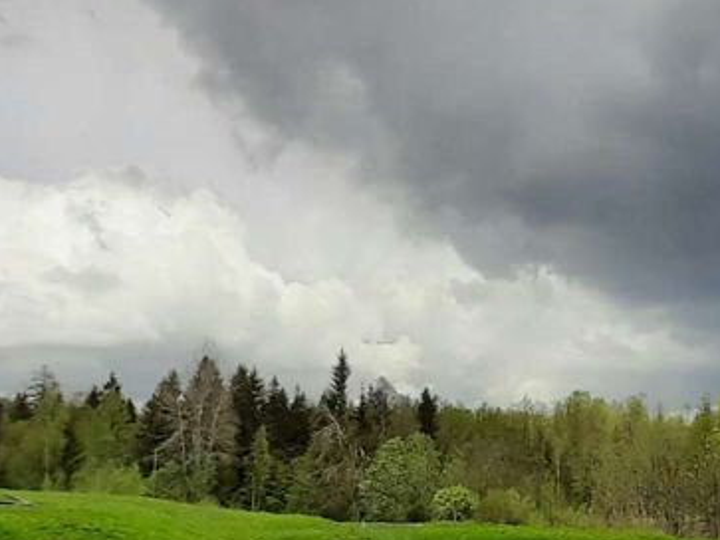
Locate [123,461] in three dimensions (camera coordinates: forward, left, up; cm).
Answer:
(7476, 1361, -1167)

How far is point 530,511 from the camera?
49.6 metres

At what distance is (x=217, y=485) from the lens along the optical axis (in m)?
70.4

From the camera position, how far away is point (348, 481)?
2439 inches

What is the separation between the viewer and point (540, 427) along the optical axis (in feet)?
257

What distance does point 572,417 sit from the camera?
77861 mm

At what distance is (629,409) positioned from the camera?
235ft

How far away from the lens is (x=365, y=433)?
74.9 meters

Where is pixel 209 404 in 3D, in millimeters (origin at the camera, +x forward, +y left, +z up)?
(80106, 9274, -8882)

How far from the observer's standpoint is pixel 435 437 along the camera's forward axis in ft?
252

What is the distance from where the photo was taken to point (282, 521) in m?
46.8

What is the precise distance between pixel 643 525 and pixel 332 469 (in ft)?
89.1

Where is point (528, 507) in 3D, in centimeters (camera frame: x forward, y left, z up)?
(4989, -758, -1040)
